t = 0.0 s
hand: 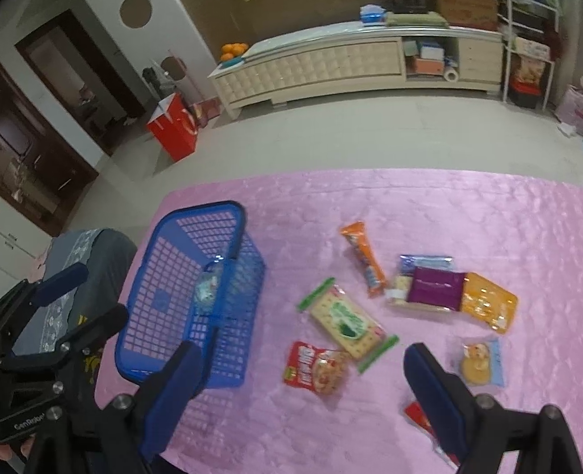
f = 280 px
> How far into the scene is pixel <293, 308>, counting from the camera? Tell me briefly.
Maybe 395mm.
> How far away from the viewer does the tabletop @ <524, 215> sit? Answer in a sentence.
That's 334mm.
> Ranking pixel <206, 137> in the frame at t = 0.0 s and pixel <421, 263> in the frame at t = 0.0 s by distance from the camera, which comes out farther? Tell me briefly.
Pixel <206, 137> in the frame at t = 0.0 s, by depth.
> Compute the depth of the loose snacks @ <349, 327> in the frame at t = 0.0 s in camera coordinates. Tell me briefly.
341mm from the camera.
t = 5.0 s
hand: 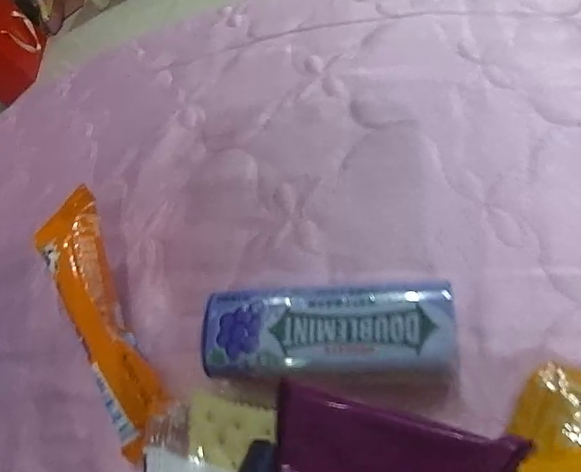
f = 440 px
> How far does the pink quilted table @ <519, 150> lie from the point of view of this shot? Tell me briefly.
157mm or so.
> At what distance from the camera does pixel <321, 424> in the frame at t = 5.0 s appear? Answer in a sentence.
Pixel <321, 424> in the frame at t = 5.0 s sits about 105mm away.
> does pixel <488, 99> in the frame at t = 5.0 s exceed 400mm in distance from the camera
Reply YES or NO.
NO.
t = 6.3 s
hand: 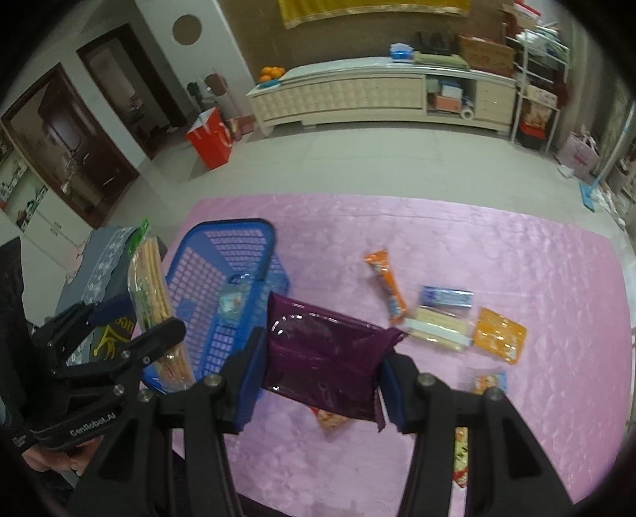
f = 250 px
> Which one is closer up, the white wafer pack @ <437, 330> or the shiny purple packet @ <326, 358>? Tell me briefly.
The shiny purple packet, I think.
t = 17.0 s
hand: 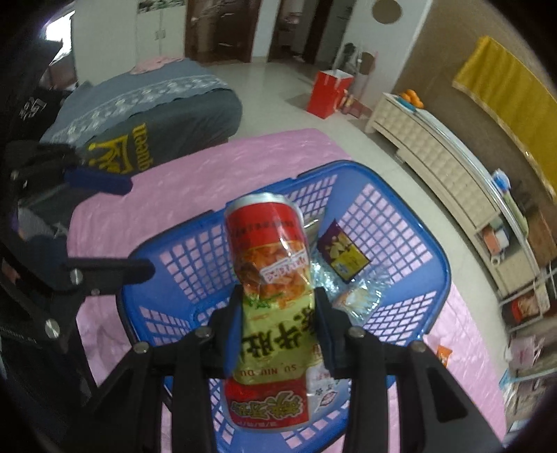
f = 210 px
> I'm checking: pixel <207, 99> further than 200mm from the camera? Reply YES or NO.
YES.
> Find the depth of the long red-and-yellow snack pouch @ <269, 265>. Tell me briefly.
Somewhere near 95mm.
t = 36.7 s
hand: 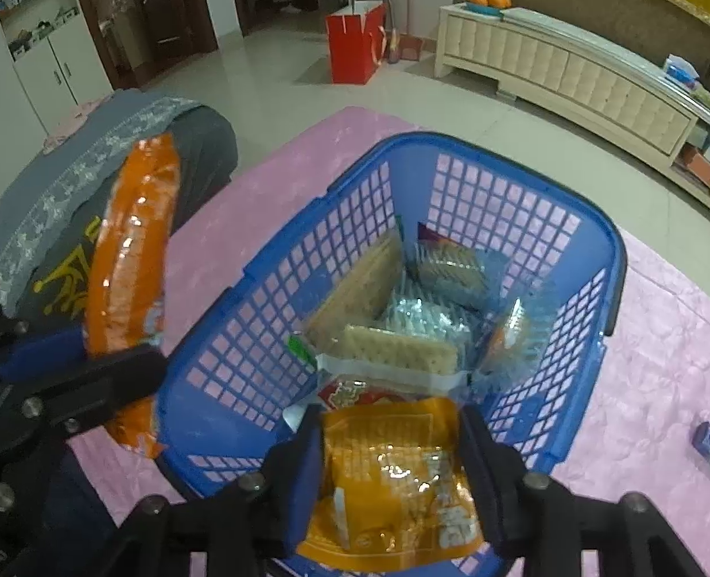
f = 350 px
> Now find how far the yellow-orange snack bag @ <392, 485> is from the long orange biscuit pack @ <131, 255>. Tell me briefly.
approx 105mm
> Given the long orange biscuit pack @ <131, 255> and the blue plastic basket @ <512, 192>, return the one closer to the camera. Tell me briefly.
The long orange biscuit pack.
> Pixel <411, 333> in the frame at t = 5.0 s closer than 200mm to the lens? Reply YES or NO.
YES.
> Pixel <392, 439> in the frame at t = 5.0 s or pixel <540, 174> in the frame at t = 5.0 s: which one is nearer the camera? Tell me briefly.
Pixel <392, 439> in the frame at t = 5.0 s, I think.
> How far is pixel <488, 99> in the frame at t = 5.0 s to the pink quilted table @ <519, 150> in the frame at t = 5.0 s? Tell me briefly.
Straight line: 29mm.
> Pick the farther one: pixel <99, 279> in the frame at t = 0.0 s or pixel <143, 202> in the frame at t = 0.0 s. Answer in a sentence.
Pixel <143, 202> in the frame at t = 0.0 s is deeper.
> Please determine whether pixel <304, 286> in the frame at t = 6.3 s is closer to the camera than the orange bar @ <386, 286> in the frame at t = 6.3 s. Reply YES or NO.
NO.
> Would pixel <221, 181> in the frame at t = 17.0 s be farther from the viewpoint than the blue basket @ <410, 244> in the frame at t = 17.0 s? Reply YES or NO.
YES.
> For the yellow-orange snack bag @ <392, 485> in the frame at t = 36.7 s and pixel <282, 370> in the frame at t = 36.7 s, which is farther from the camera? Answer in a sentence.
Pixel <282, 370> in the frame at t = 36.7 s is the farther one.
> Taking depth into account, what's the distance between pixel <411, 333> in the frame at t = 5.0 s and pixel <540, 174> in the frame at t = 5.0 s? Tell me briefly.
Straight line: 84mm.
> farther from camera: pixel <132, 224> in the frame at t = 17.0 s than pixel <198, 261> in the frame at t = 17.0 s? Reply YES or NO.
YES.
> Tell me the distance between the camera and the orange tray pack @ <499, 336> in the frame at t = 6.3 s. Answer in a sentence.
I'd say 274mm.
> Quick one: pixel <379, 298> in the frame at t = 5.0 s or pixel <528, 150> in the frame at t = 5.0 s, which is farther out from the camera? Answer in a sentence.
It's pixel <528, 150> in the frame at t = 5.0 s.
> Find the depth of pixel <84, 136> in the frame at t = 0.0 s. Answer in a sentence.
Its depth is about 2222mm.
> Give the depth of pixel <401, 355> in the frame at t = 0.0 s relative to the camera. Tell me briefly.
About 306mm.
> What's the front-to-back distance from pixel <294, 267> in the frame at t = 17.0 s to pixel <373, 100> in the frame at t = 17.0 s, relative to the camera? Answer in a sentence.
Pixel <373, 100> in the frame at t = 17.0 s is farther by 1418mm.
